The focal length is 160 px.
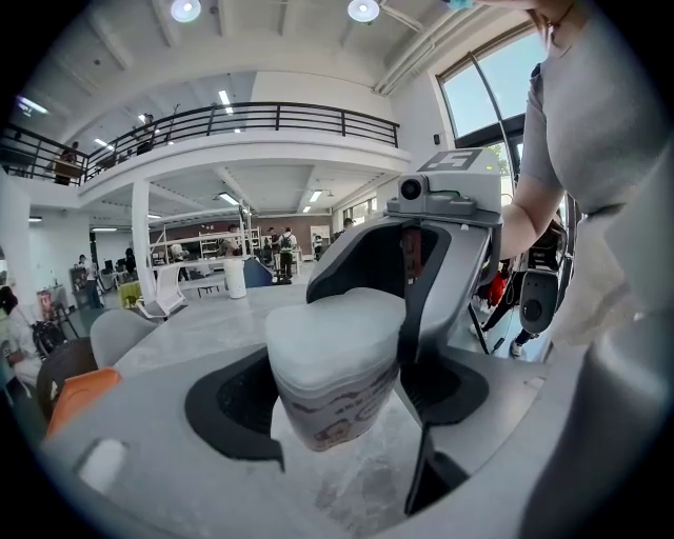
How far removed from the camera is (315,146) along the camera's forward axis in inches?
91.23

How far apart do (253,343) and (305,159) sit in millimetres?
2818

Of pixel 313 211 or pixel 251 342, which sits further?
pixel 313 211

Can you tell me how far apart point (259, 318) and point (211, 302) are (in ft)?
1.119

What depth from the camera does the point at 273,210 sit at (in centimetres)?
516.0

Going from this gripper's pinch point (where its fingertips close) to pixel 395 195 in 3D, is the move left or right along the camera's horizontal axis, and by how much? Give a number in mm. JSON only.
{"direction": "right", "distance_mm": 1359}

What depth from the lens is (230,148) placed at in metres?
1.889

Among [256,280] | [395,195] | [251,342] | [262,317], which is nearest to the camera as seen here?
[251,342]

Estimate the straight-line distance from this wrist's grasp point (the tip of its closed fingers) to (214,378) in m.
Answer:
0.153

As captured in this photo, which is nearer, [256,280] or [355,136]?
[256,280]

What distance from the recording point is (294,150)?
7.298ft

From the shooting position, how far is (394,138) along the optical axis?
2.952 meters

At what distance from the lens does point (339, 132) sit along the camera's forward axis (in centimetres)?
256.9

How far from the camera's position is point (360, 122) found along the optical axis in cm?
265.6

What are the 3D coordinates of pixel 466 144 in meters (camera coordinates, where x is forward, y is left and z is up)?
(1.872, -2.140, 2.039)

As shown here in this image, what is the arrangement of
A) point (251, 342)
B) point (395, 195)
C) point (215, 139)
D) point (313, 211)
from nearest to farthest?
point (251, 342), point (215, 139), point (395, 195), point (313, 211)

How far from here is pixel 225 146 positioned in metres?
1.855

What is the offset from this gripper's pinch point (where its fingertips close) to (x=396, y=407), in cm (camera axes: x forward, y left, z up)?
(9.0, -8.5, -18.1)

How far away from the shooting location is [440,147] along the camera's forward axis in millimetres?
2139

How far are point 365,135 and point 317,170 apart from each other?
4.225 feet

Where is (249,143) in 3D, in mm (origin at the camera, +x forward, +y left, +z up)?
(1969, 1440, 1935)

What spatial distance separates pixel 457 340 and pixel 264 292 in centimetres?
173.2

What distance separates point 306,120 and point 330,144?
2.585ft

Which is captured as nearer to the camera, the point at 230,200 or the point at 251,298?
the point at 251,298

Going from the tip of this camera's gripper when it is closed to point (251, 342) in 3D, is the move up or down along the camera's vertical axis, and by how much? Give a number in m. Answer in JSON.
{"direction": "down", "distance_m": 0.153}

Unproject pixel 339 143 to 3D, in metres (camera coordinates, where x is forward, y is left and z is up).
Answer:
(2.375, -0.002, 2.109)

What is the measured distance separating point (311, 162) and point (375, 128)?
5.725ft
